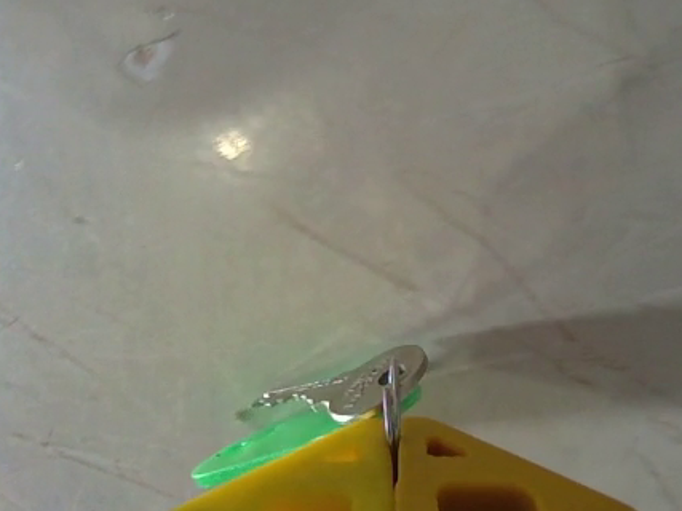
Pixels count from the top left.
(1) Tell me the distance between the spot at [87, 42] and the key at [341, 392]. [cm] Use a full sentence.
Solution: In the real scene, the spot at [87, 42] and the key at [341, 392] are separated by 7.4 cm, point to point.
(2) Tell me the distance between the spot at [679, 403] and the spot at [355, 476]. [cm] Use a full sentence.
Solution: In the real scene, the spot at [679, 403] and the spot at [355, 476] are separated by 6.0 cm, point to point.
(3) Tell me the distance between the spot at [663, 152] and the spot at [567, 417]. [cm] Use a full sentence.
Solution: In the real scene, the spot at [663, 152] and the spot at [567, 417] are separated by 5.0 cm, point to point.
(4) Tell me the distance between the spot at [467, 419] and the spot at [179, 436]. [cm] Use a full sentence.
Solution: In the real scene, the spot at [467, 419] and the spot at [179, 436] are separated by 6.4 cm, point to point.
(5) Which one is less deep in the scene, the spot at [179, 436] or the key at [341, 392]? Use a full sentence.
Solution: Depth-wise, of the spot at [179, 436] and the key at [341, 392], the nearer is the key at [341, 392].
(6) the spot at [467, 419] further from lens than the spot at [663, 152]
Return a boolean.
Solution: True
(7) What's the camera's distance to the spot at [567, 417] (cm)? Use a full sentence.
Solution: As far as I can tell, the spot at [567, 417] is 10.9 cm from the camera.
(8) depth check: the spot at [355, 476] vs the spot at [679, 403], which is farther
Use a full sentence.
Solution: Of the spot at [355, 476] and the spot at [679, 403], the more remote from the camera is the spot at [679, 403].
